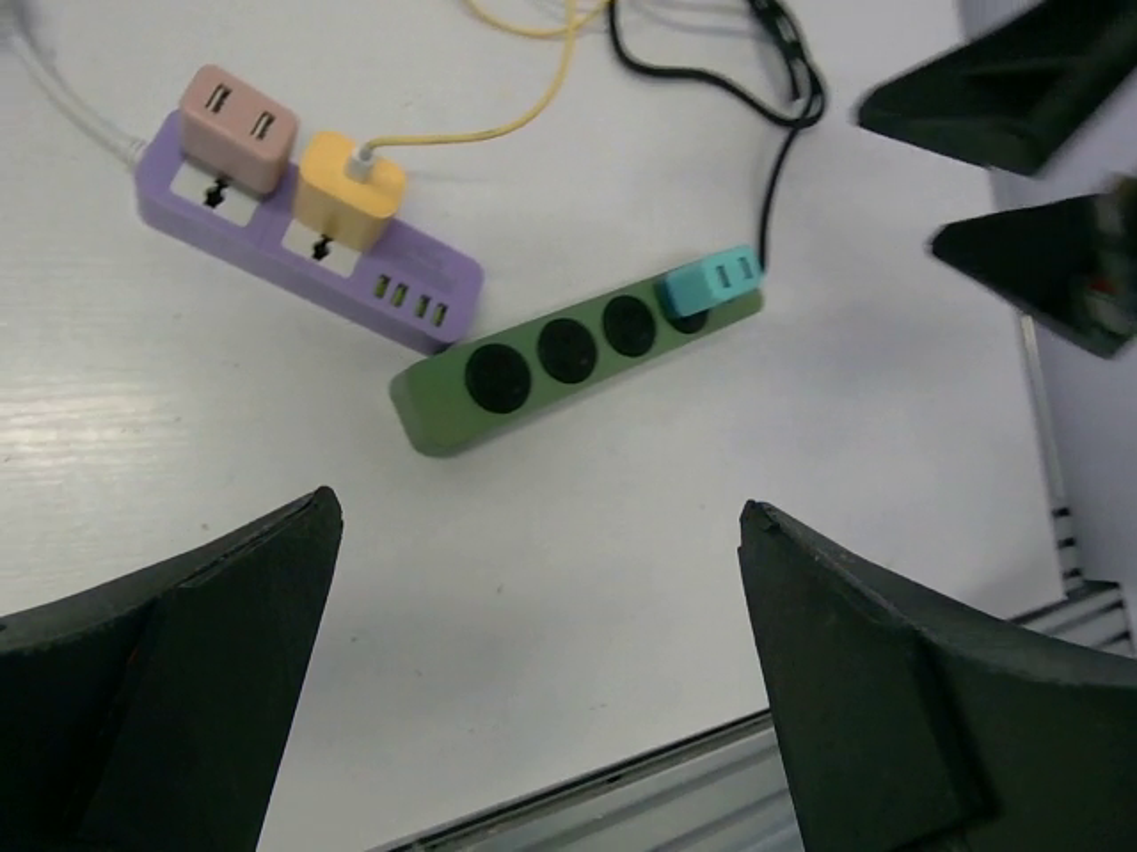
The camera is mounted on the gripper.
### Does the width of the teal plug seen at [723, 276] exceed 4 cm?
no

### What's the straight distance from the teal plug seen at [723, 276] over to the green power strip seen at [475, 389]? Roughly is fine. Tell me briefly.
Around 15 cm.

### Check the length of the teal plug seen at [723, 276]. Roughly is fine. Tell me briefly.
It's 6 cm long.

